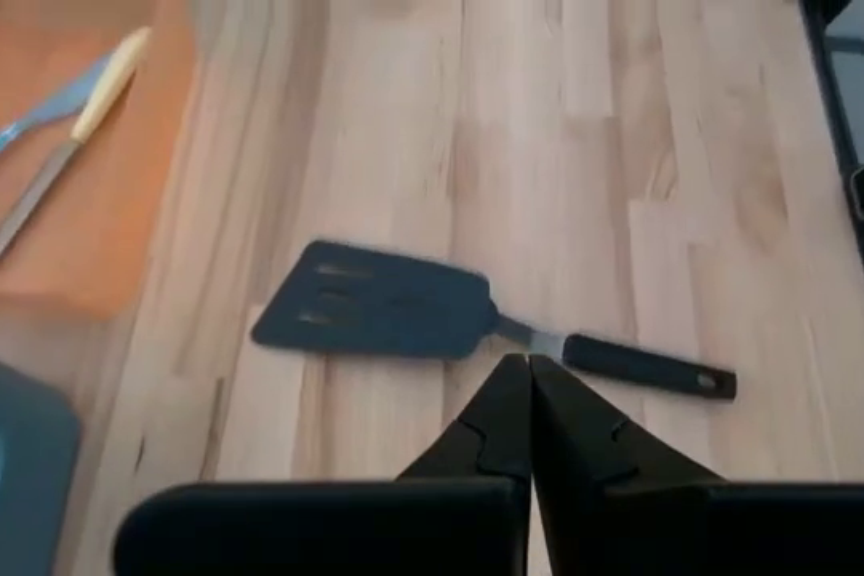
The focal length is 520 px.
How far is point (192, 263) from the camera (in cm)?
35.6
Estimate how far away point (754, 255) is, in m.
0.407
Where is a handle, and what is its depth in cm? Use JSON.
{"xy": [607, 359], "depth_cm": 34.9}
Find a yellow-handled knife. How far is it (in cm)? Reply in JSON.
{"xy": [130, 50], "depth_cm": 39.4}
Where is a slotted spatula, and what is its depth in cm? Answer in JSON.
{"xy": [365, 301], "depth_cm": 35.0}
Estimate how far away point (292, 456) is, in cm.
32.2
